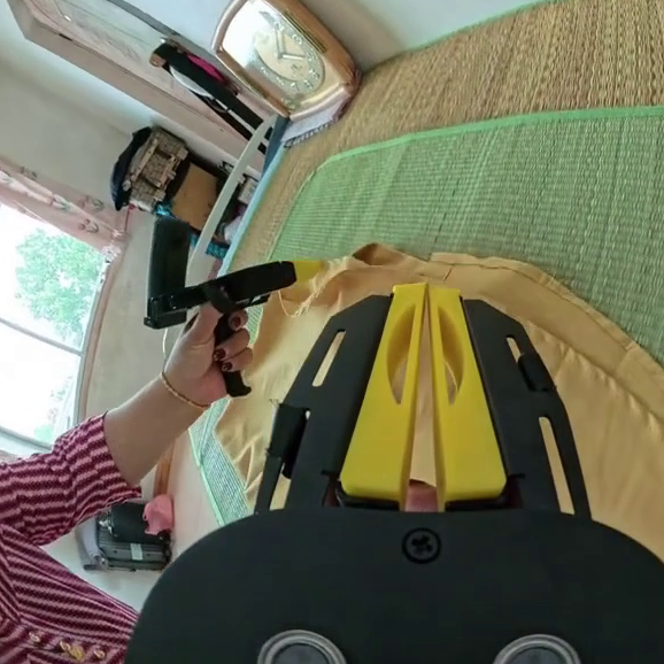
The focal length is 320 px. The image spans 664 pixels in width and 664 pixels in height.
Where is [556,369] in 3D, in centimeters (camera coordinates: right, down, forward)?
(17.6, 3.5, 21.6)

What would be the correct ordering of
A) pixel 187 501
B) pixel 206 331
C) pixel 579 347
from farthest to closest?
pixel 187 501 → pixel 206 331 → pixel 579 347

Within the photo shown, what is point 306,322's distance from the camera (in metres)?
0.555

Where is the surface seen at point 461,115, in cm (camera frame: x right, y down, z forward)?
(17.7, -32.4, 38.5)

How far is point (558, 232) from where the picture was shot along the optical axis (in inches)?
9.49

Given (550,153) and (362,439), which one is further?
(550,153)

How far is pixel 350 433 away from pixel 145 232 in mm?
3473

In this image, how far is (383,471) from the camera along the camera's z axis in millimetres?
65

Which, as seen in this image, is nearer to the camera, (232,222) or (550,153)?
(550,153)

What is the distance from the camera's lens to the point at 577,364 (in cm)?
20.3

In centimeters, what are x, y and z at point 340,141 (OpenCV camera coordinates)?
(0.0, -44.0, 68.2)

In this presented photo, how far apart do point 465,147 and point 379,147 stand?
21.8 cm

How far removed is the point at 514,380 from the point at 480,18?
2.371 feet

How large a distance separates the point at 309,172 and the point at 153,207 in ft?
6.635

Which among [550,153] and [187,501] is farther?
[187,501]

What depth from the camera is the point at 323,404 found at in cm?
8.1

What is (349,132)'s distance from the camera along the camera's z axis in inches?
26.01

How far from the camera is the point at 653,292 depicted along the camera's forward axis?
163mm

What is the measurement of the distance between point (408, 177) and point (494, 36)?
1.065 feet

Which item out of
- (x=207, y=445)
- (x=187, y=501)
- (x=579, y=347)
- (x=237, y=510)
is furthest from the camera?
(x=187, y=501)

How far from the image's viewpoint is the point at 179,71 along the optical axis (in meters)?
0.943

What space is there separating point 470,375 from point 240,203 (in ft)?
8.621

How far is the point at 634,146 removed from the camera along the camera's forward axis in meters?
0.177
